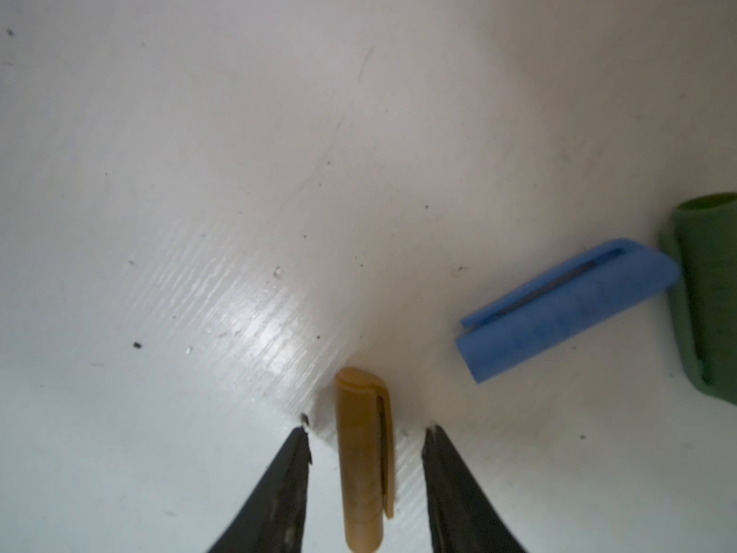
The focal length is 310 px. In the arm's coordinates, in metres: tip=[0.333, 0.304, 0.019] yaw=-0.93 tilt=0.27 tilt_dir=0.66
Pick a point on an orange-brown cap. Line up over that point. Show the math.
Orange-brown cap: at (363, 460)
Spot straight below the gripper: (363, 444)
Error right in the image ≈ 0.001 m
Error up in the image ≈ -0.004 m
Image right, in the arm's axes = (cos(yaw), sin(yaw)) = (cos(-0.93), sin(-0.93)) = (0.598, -0.802)
Image up, in the arm's axes = (-sin(yaw), cos(yaw)) = (0.802, 0.598)
Move = error right · image right + error up · image up = 0.001 · (0.598, -0.802) + (-0.004) · (0.802, 0.598) = (-0.003, -0.003) m
Goal = tip + move = (0.333, 0.304) + (-0.003, -0.003) = (0.330, 0.301) m
Distance to move = √((-0.003)² + (-0.003)²) = 0.004 m
Lined up before the move (within 0.02 m)? 0.004 < 0.02, so yes
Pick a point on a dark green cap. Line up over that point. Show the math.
Dark green cap: at (722, 302)
Spot straight below the gripper: (363, 444)
Error right in the image ≈ 0.094 m
Error up in the image ≈ 0.044 m
Image right, in the arm's axes = (cos(yaw), sin(yaw)) = (cos(-0.93), sin(-0.93)) = (0.598, -0.802)
Image up, in the arm's axes = (-sin(yaw), cos(yaw)) = (0.802, 0.598)
Move = error right · image right + error up · image up = 0.094 · (0.598, -0.802) + 0.044 · (0.802, 0.598) = (0.091, -0.049) m
Goal = tip + move = (0.333, 0.304) + (0.091, -0.049) = (0.424, 0.255) m
Distance to move = √(0.091² + (-0.049)²) = 0.103 m
Lined up before the move (within 0.02 m)? 0.103 ≥ 0.02, so no
